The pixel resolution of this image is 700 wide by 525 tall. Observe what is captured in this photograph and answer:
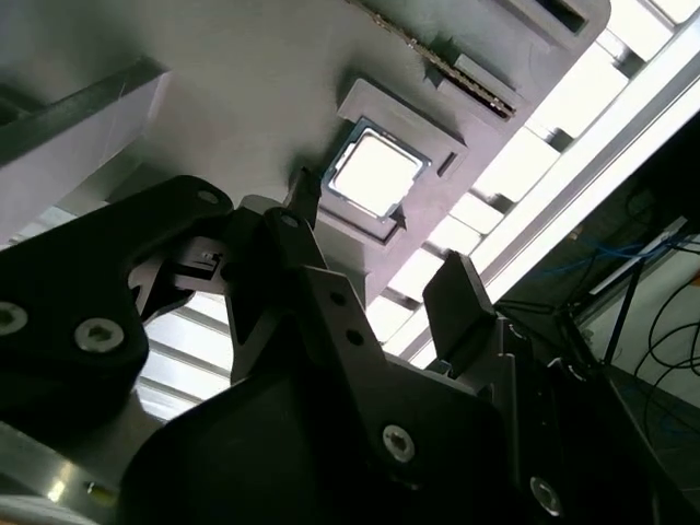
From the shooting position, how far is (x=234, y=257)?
109 millimetres

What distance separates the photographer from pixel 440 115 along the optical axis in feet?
0.627

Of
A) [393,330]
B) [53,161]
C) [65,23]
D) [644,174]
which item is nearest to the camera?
[53,161]

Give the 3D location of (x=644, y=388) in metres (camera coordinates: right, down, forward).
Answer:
(0.983, 0.431, 1.422)

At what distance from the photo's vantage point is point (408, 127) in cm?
18.5

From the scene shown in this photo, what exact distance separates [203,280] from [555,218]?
0.192 m

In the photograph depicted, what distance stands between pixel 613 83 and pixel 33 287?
0.223 meters

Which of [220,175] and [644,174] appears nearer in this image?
[220,175]

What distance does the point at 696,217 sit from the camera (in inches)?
35.05

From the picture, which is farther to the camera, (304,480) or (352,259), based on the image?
(352,259)

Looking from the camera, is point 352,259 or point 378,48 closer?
point 378,48

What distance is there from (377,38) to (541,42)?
66 millimetres

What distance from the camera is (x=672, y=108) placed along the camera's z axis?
19.5 cm

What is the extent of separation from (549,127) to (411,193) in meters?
0.070

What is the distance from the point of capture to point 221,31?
6.80 inches

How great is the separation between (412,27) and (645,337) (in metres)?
1.437

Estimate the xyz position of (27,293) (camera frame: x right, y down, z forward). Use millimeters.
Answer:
(-49, 5, 65)

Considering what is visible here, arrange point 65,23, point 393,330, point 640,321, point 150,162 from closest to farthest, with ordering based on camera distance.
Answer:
1. point 65,23
2. point 150,162
3. point 393,330
4. point 640,321

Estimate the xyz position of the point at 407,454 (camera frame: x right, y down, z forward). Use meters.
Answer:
(0.009, 0.029, 0.065)

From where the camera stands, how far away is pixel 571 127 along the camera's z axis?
201 millimetres

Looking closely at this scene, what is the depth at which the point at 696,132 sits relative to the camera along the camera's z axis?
3.302 feet

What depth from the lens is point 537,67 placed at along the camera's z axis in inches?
7.07

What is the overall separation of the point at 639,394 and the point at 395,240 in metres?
1.620
